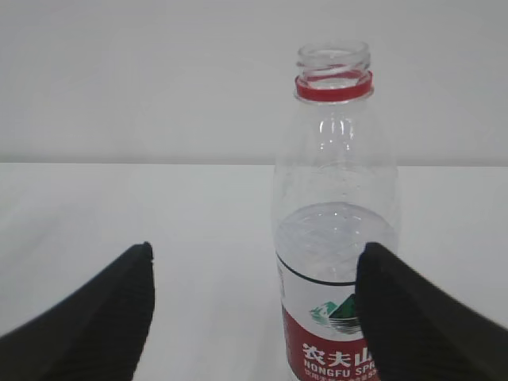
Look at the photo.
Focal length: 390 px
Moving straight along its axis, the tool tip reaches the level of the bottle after 0.055 metres.
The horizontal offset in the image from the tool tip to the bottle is 0.039 metres right.
